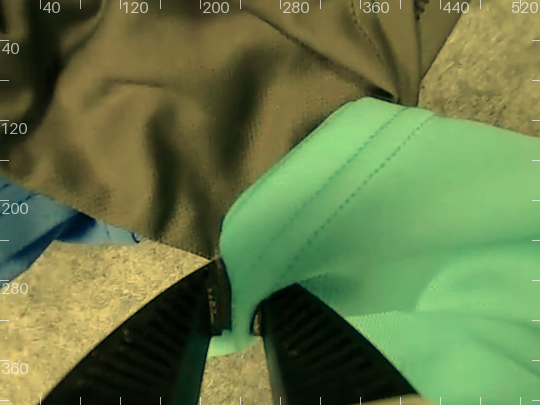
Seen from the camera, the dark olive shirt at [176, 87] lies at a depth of 0.131 meters.
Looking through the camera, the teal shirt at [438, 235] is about 0.125 meters away.
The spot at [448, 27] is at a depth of 0.143 meters.
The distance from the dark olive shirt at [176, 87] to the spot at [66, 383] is 0.080 meters.
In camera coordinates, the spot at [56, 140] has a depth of 0.131 meters.
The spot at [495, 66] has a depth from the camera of 0.151 meters.
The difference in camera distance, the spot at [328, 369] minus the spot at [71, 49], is -0.037 meters.
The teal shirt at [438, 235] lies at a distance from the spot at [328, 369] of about 0.053 meters.
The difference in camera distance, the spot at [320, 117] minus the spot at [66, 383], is 0.064 meters.
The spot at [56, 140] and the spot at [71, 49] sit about 0.025 meters from each other.
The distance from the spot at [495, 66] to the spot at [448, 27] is 0.021 meters.
